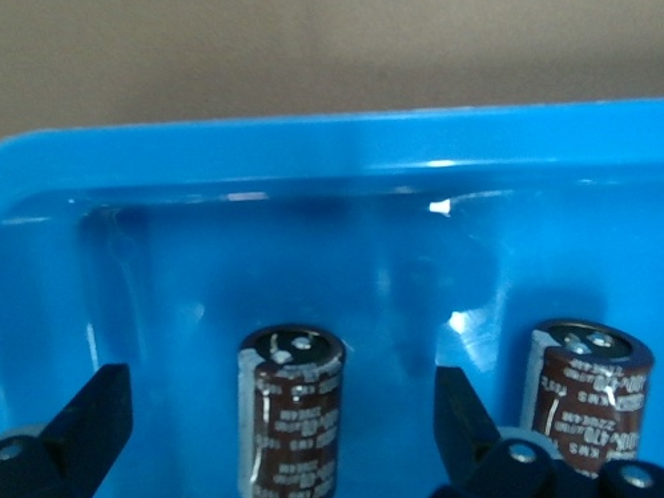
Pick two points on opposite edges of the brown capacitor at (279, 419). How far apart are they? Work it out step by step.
Physical size: about 2.8 cm
Edge pixels: (238, 418), (339, 422)
Size in the image = sqrt((339 - 238)^2 + (422 - 418)^2) = 101 px
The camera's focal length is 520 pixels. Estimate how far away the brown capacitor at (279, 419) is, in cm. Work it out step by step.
Distance = focal length * physical size / size in the image = 520 * 2.8 / 101 = 14.4 cm
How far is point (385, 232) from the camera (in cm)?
15.2
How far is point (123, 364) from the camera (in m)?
0.150
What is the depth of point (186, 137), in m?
0.120
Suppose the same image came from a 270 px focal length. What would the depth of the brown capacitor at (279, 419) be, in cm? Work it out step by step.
Distance = focal length * physical size / size in the image = 270 * 2.8 / 101 = 7.5 cm
